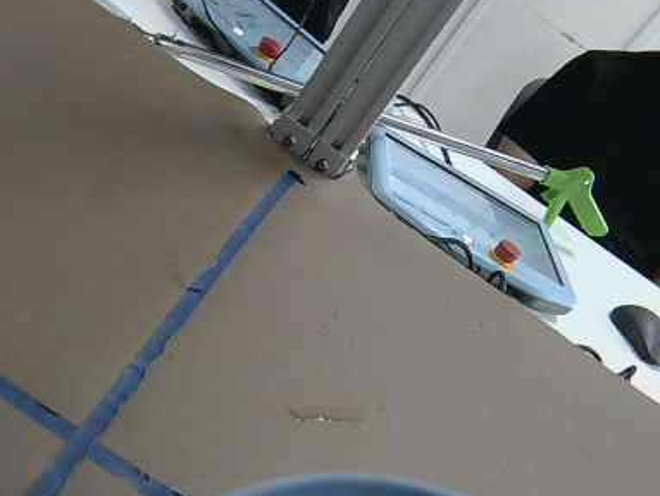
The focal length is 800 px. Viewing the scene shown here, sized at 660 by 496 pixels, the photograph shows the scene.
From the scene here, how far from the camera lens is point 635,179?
1.506 meters

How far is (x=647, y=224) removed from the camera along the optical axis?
1.521 meters

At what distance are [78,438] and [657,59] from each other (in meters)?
1.474

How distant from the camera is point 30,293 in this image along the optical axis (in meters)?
0.360

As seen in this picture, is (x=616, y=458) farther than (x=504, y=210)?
No

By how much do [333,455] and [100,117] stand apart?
0.273 metres

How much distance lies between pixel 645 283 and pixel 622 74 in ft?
1.343

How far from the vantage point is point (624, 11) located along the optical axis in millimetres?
2406

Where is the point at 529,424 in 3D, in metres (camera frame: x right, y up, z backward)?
(0.134, -0.119, -0.538)

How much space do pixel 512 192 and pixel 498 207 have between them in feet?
0.367

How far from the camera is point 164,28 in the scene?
3.299 feet

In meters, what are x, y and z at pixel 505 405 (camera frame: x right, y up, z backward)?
(0.118, -0.107, -0.540)

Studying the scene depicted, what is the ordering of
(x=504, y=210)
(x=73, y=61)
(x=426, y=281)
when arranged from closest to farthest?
(x=73, y=61), (x=426, y=281), (x=504, y=210)

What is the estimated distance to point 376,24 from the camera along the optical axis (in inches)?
23.38

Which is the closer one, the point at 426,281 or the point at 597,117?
the point at 426,281

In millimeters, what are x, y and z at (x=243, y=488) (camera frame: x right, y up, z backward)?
(-38, -105, -341)

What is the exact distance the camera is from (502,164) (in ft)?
3.662

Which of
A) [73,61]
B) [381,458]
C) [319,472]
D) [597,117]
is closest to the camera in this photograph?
[319,472]

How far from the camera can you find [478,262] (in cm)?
92.7

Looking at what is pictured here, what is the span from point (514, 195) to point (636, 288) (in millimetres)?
275

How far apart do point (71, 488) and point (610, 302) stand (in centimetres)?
102.1

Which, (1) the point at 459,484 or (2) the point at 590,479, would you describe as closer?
(1) the point at 459,484

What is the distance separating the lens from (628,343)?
42.71 inches
